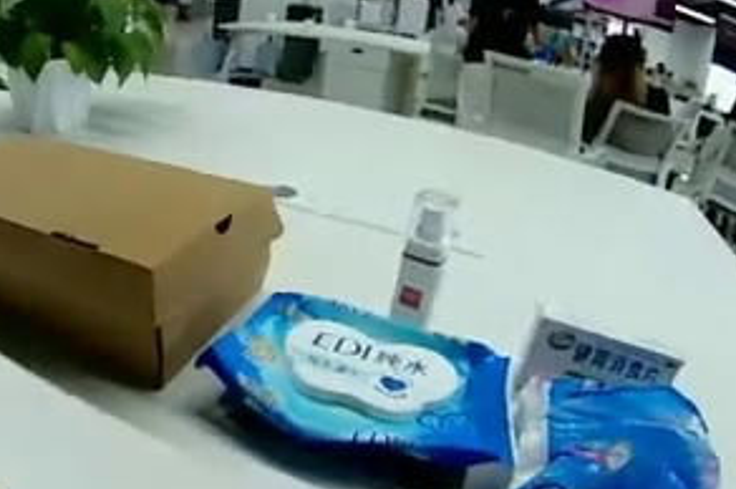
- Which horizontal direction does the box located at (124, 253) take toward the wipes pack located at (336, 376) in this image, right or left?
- Right
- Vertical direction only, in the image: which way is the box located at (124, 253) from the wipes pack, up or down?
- Up
